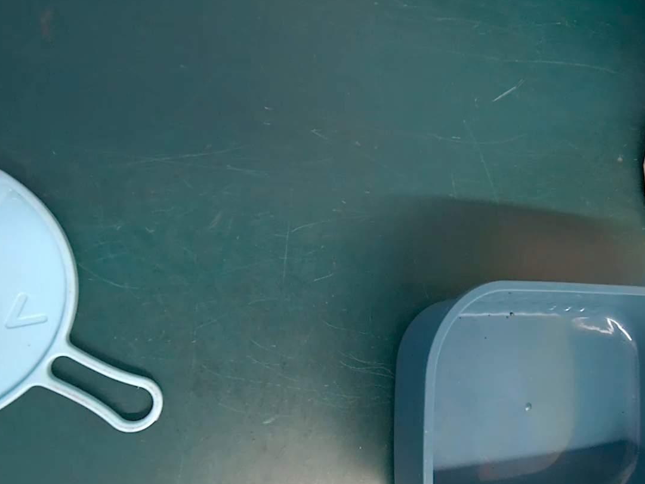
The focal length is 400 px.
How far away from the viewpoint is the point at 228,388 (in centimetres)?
22.9

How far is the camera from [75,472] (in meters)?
0.21

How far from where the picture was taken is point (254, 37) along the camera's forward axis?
9.92 inches

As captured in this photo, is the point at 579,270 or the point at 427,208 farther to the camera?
the point at 579,270

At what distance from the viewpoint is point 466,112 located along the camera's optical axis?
0.921 ft

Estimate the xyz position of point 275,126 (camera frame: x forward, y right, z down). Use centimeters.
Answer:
(24.9, -2.6, -6.4)

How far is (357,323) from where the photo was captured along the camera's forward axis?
0.815 feet

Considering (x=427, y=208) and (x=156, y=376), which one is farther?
(x=427, y=208)

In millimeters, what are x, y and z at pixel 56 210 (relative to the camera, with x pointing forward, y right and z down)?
(220, -129, -14)

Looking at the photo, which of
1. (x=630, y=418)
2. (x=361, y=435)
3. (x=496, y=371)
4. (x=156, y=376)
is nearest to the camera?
(x=156, y=376)

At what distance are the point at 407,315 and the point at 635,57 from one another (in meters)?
0.30

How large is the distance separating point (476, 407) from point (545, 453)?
0.231ft

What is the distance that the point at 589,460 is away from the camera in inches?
10.87

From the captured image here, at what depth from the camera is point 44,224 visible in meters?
0.21

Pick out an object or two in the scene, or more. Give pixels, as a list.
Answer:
- blue-grey storage box (411, 408)

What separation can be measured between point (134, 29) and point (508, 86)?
0.805 feet

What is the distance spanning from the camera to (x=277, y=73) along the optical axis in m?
0.25

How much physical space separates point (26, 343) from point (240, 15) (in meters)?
0.20
